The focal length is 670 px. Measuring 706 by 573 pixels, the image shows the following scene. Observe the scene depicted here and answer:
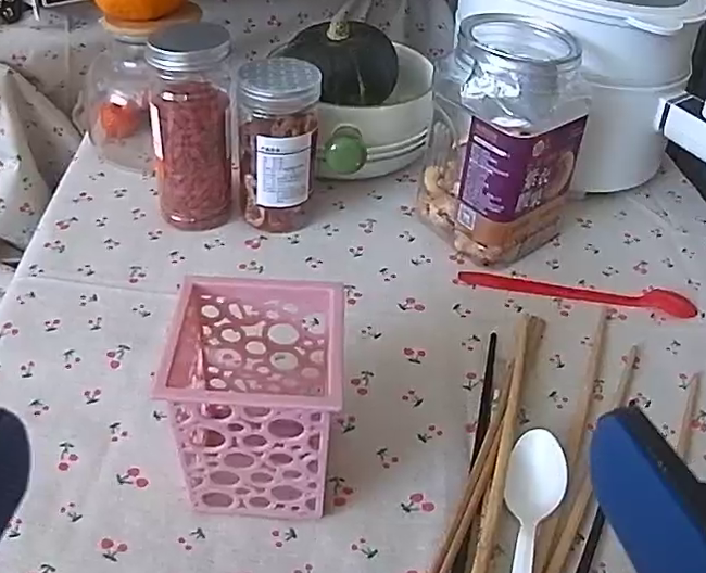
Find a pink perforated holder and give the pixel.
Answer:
(252,392)

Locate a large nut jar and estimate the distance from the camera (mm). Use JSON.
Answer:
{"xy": [505, 137], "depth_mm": 414}

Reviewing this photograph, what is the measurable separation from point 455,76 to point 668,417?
26.6 cm

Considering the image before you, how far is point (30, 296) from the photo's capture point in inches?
16.62

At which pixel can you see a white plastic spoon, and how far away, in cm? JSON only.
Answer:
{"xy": [527, 544], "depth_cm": 31.3}

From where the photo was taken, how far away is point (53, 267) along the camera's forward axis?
1.464 ft

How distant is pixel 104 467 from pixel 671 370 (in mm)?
361

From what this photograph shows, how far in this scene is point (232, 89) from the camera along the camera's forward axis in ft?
1.443

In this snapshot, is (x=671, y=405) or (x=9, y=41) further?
(x=9, y=41)

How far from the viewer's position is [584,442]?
1.221 ft

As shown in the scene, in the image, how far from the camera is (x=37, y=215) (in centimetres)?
63.2

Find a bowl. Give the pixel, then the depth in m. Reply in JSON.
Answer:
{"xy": [394, 132], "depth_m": 0.518}

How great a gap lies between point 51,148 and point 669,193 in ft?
2.008

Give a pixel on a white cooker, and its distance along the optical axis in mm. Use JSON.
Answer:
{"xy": [597, 55], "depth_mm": 460}

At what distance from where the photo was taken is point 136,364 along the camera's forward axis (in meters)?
0.392

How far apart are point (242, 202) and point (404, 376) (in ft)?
0.625

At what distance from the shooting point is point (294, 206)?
48.8 cm

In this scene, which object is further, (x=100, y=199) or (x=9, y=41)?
(x=9, y=41)

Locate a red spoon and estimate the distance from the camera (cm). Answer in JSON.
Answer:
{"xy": [576, 294], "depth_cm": 46.9}

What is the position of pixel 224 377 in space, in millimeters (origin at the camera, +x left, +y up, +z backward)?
(68, -49, -350)

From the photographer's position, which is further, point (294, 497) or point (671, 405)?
point (671, 405)

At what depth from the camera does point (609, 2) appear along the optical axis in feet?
1.450

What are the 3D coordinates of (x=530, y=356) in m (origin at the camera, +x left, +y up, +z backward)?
(-0.116, -0.047, -0.424)
